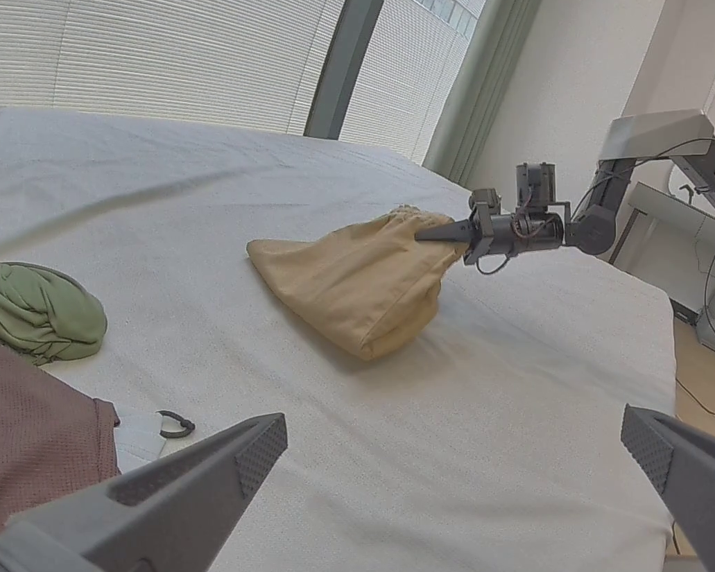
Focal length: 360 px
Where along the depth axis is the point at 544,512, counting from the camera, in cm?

About 26.5 centimetres

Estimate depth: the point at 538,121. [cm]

About 185.0 centimetres

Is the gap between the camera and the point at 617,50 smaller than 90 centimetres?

No

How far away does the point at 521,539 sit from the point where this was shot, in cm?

About 24.2 centimetres

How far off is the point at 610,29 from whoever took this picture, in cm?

About 139.8 centimetres

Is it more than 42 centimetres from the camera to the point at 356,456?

No

